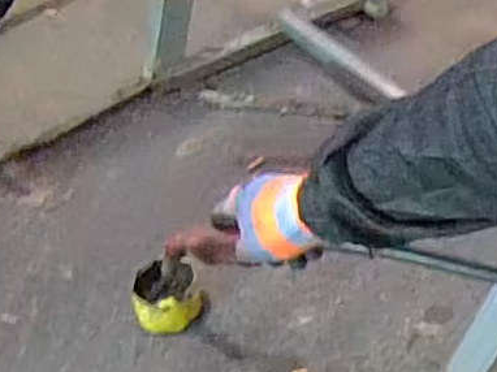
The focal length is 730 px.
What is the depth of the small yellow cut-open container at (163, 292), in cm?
87.6
